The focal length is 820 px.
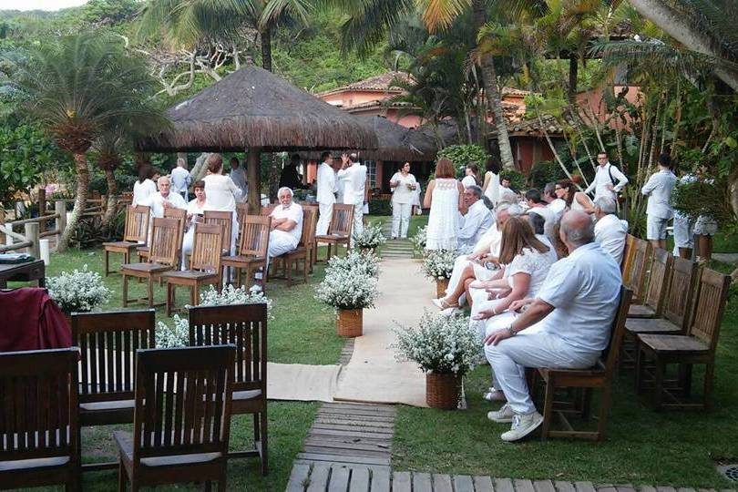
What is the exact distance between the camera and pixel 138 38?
25.4 metres

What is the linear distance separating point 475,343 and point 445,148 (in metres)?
18.6

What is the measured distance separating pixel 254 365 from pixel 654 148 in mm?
14855

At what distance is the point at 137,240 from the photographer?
12570mm

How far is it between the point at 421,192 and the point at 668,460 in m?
23.2

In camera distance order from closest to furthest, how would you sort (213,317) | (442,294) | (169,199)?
(213,317) < (442,294) < (169,199)

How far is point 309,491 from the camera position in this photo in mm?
4719

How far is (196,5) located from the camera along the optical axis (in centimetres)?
2089

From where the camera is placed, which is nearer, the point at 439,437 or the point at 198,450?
the point at 198,450

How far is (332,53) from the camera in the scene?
1576 inches

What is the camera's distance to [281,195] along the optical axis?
12.0 meters

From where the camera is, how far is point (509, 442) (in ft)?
18.3

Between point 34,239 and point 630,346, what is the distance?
9.39 m

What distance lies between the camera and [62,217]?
1622 centimetres

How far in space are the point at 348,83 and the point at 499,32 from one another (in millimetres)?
19023

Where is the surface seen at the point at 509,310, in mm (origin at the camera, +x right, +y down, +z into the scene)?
(1116, 509, 6535)

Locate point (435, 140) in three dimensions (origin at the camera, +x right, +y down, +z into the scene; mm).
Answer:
(2459, -3865, 30281)

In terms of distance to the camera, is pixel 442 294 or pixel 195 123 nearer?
pixel 442 294

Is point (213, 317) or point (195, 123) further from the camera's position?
point (195, 123)

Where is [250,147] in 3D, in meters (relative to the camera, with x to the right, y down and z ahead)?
(-2.22, -1.85, 15.43)

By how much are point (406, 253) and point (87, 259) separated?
5990 millimetres

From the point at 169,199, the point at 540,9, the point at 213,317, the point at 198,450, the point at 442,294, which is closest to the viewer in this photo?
the point at 198,450

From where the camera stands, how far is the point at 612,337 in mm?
5492
